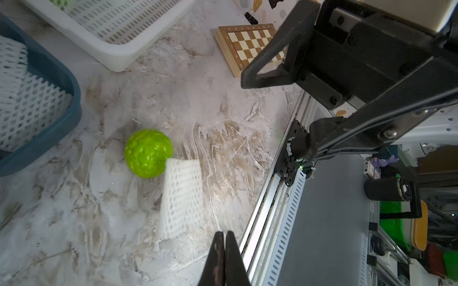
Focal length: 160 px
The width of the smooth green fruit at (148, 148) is 6.2 cm.
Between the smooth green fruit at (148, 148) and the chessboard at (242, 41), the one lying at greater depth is the chessboard.
